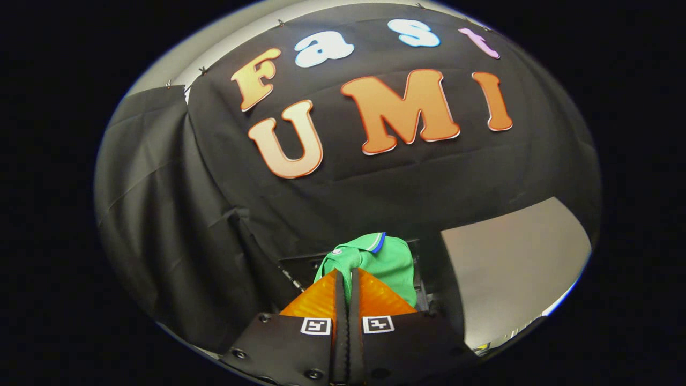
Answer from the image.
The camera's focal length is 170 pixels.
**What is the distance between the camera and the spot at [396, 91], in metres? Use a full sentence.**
Along the camera's viewing axis, the spot at [396, 91] is 0.450 m out.

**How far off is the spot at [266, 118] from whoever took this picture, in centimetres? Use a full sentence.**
The distance between the lens and the spot at [266, 118] is 56.0 cm.

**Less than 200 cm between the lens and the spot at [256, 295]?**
yes

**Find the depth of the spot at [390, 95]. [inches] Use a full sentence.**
The camera is separated from the spot at [390, 95] by 18.1 in.

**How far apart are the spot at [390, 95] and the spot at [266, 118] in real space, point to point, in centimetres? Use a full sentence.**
Measured in 3D, the distance from the spot at [390, 95] to the spot at [266, 118] is 47.2 cm.

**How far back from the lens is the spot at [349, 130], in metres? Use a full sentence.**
From where the picture was taken, the spot at [349, 130] is about 0.549 m away.

